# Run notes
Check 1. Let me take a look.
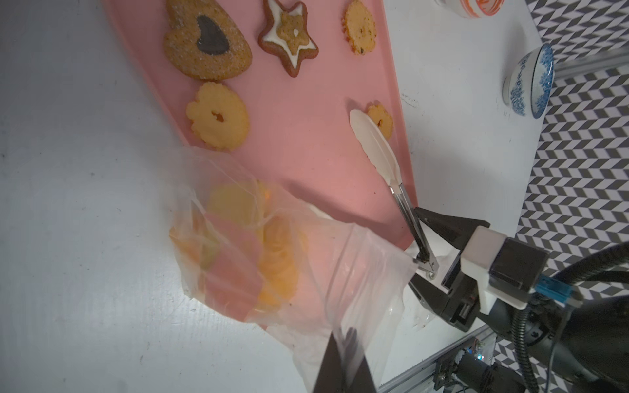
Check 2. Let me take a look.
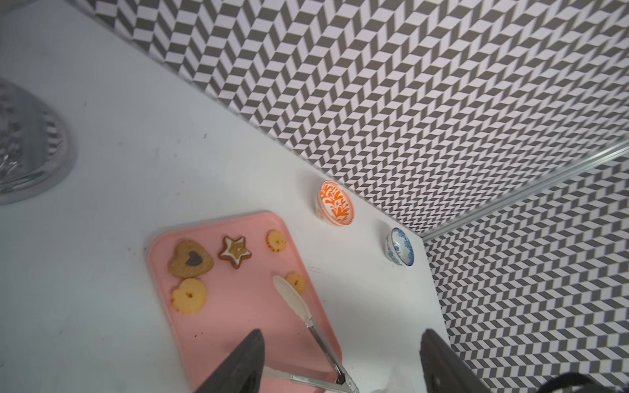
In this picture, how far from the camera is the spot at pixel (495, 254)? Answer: 30.7 inches
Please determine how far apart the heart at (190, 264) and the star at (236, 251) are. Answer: 2.7 inches
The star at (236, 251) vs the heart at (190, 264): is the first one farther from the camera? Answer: yes
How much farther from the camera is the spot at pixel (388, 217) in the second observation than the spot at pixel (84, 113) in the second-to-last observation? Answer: 29.4 inches
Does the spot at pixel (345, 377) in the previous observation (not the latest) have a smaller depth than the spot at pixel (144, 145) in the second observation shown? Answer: yes
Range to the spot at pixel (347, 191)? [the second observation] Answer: 28.6 inches
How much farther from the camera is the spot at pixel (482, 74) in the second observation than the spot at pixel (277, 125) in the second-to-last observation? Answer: 11.1 inches
